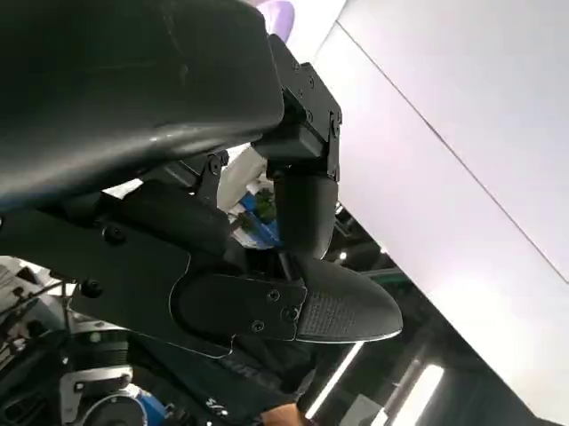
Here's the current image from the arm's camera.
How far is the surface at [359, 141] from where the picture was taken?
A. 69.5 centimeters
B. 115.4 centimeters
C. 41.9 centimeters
A
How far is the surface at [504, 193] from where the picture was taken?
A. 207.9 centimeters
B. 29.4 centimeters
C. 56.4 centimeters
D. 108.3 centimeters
C
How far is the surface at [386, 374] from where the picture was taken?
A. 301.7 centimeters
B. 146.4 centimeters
A
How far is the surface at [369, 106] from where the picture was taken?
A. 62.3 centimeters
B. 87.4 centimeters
A
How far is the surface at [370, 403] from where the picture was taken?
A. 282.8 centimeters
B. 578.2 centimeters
A
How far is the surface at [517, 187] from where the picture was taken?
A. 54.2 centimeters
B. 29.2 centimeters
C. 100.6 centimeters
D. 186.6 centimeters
A
